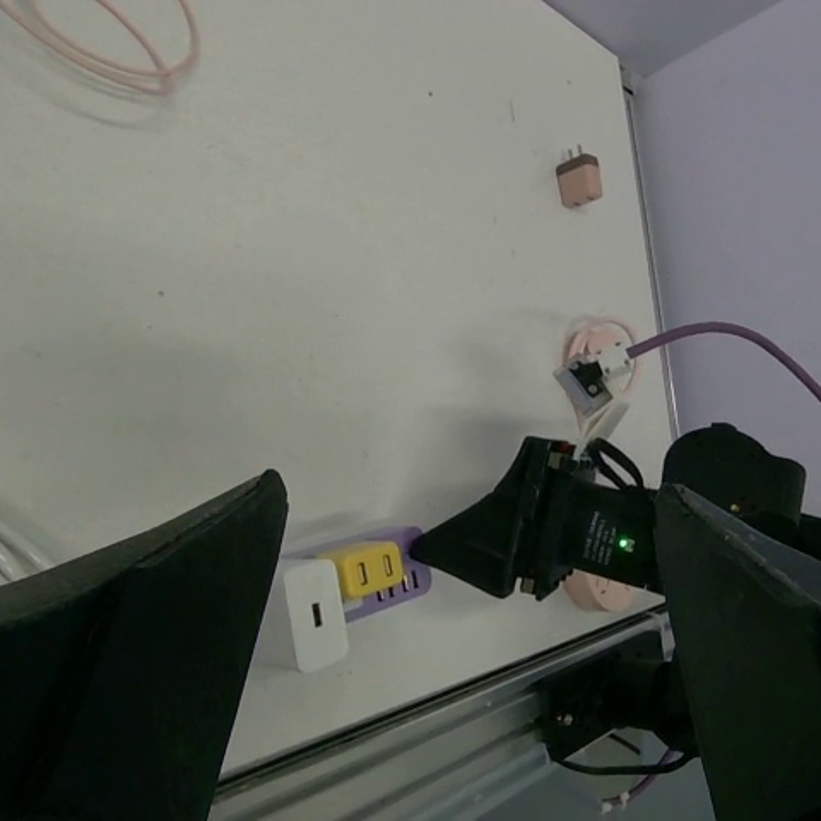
Does a tool sliding straight from the small brown plug located at (x=578, y=175) to the yellow plug adapter move toward the image's left edge?
(A) yes
(B) no
A
Sorting items by how far they are from the camera, closest first, does the small brown plug located at (x=578, y=175) come after the purple power strip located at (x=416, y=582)?
(A) no
(B) yes
B
To pass between the small brown plug located at (x=578, y=175) and the yellow plug adapter without going around either, which side of the small brown plug located at (x=578, y=175) should the fingers skim past, left or right?
(A) right
(B) left
B
Flicking between left and right images of a stereo camera here, which would appear to jump more: the small brown plug located at (x=578, y=175) or the purple power strip?
(A) the small brown plug
(B) the purple power strip
B
Were the photo printed and hung upside down on a wall, which of the yellow plug adapter or the small brown plug located at (x=578, y=175) would be seen nearer the floor?
(A) the small brown plug
(B) the yellow plug adapter
A
